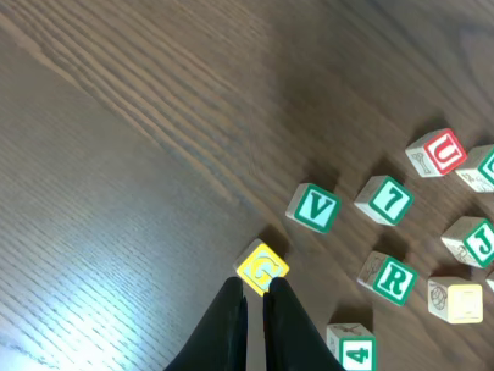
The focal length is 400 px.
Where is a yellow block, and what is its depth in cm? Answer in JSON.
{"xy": [264, 267], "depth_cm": 29.7}
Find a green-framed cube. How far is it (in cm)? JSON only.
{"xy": [386, 198], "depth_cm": 31.3}
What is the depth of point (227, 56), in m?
0.337
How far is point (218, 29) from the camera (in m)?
0.338
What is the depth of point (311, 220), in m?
0.304
